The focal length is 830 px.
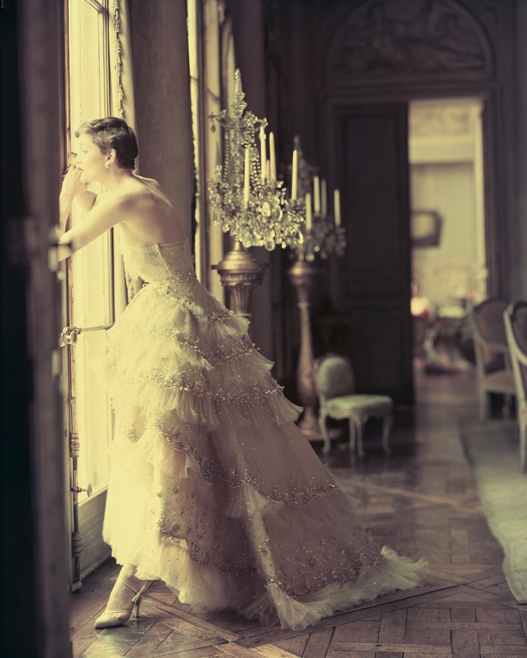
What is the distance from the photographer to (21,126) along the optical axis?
175 cm

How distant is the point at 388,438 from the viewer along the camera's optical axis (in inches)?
233

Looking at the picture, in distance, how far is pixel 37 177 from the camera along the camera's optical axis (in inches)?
69.4

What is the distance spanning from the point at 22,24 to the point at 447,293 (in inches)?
485

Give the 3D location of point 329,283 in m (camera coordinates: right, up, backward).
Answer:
(0.62, 0.42, -7.75)

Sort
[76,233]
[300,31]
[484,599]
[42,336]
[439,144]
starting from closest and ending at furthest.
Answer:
1. [42,336]
2. [76,233]
3. [484,599]
4. [300,31]
5. [439,144]

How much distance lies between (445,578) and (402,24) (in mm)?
5759

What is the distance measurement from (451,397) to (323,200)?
3049 millimetres

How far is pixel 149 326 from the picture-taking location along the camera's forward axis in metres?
2.73

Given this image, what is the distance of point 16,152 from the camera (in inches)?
69.7

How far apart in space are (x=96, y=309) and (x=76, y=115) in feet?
2.62

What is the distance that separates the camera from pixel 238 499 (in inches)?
108

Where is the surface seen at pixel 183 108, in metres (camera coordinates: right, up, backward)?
(-0.35, 0.97, -3.68)

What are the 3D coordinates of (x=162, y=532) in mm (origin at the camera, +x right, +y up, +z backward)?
(-319, -642, -2633)

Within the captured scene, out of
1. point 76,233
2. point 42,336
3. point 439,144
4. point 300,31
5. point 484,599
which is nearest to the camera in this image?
point 42,336

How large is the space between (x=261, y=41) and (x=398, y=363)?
10.8 feet

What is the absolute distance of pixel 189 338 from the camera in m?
2.74

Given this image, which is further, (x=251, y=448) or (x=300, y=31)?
(x=300, y=31)

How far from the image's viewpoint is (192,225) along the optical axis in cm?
389

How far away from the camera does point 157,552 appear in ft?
8.59

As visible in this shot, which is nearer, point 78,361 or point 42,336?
point 42,336

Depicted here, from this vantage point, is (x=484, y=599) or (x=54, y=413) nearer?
(x=54, y=413)

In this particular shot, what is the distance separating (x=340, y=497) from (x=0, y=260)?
1758 mm
